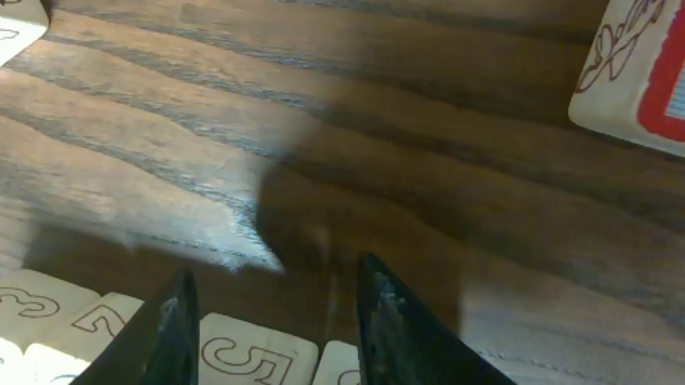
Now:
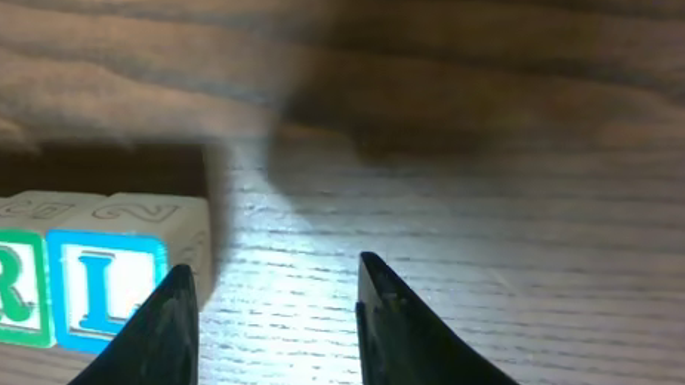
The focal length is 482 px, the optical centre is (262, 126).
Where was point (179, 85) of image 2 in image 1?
[516, 256]
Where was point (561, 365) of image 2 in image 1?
out of view
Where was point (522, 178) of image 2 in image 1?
out of view
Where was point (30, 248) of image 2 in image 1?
out of view
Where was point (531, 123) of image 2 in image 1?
out of view
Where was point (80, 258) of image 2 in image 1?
out of view
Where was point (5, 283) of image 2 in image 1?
out of view
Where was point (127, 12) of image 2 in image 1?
[462, 153]
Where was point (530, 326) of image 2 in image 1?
out of view
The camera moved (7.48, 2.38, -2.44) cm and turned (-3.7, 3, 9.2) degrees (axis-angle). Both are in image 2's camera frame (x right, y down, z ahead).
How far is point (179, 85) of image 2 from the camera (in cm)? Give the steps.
In image 1: (516, 256)
Lens distortion: small
Without the rotation = (516, 256) rotated by (3.7, -3, -9.2) degrees = (496, 182)
Disparity in x = 496 − 179 = 317 px
Pixels from centre = 496 − 262 = 234 px
Depth = (focal length × move right − pixels from centre × move ahead) ÷ disparity = (482 × 7.48 − 234 × (-2.44)) ÷ 317 = (3605.36 − (-570.96)) ÷ 317 = 4176.32 ÷ 317 = 13.2 cm
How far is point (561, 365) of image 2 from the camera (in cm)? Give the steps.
In image 1: out of view, so can't triangulate
Estimated depth ≈ 11.9 cm
